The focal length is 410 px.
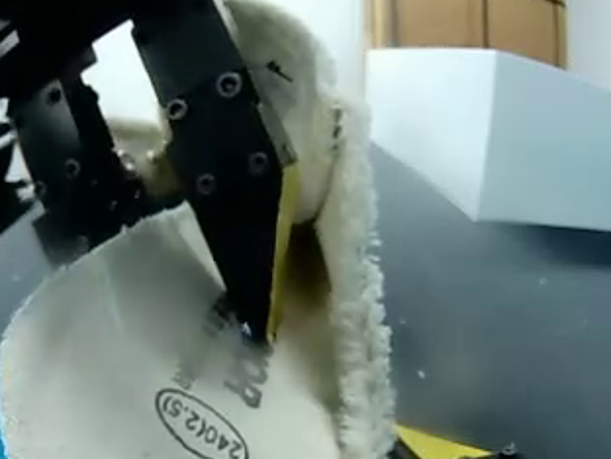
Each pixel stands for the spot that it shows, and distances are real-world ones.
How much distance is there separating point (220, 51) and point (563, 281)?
25.9 centimetres

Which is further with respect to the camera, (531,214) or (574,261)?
(531,214)

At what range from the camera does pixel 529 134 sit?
30.7cm

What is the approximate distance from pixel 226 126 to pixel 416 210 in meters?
0.27

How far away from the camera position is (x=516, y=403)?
0.14 m

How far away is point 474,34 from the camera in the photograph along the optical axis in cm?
126.9

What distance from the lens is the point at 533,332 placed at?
188 millimetres

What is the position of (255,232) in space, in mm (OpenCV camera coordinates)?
(-11, 1, 92)

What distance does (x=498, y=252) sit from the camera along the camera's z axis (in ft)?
0.91

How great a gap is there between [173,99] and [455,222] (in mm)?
283

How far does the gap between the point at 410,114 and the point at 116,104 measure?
1.28 meters

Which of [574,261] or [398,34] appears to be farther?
[398,34]

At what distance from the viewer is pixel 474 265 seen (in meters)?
0.26

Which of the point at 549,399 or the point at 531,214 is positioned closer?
the point at 549,399

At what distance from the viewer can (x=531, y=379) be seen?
6.13 inches

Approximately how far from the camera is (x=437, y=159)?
1.337 ft

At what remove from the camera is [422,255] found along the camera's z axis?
0.860 ft

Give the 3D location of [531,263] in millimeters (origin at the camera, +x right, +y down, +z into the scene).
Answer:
(162, 19, 264)

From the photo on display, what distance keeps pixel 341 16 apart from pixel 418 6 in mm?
272

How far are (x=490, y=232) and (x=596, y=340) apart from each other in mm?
141

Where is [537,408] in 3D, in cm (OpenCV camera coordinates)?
(9.8, 6.8, 13.9)

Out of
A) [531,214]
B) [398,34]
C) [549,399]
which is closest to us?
[549,399]

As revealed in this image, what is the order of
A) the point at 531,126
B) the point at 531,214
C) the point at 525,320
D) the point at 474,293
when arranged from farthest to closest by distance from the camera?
the point at 531,214, the point at 531,126, the point at 474,293, the point at 525,320
